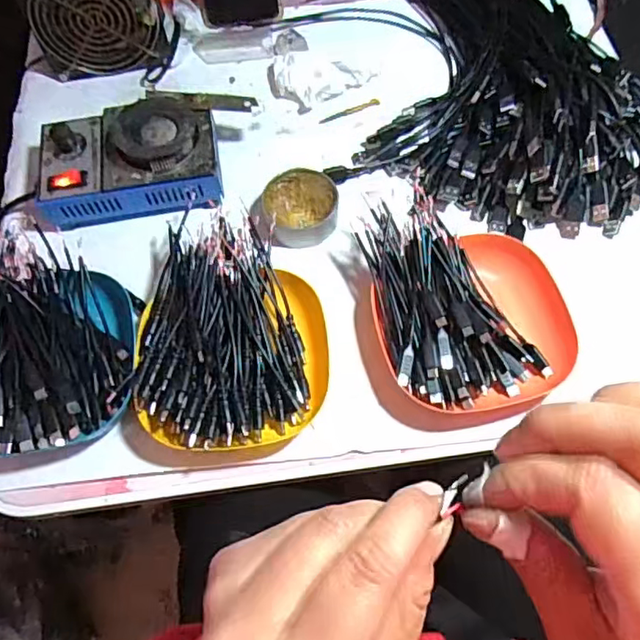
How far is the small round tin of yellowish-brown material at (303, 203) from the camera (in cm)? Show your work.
Edges: (298, 168), (298, 248)
Real span ≈ 6.9 cm
Apparent span = 248 - 168 = 80 px
Focal length ≈ 590 px
Distance = focal length * real span / apparent span = 590 * 6.9 / 80 = 50.9 cm
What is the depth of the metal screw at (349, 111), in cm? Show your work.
Edges: (319, 121), (380, 100)
Real span ≈ 6.2 cm
Apparent span = sqrt((380 - 319)^2 + (121 - 100)^2) = 65 px
Distance = focal length * real span / apparent span = 590 * 6.2 / 65 = 56.3 cm
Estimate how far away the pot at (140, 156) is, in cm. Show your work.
Edges: (38, 175), (217, 147)
Real span ≈ 15.7 cm
Apparent span = sqrt((217 - 38)^2 + (175 - 147)^2) = 181 px
Distance = focal length * real span / apparent span = 590 * 15.7 / 181 = 51.2 cm
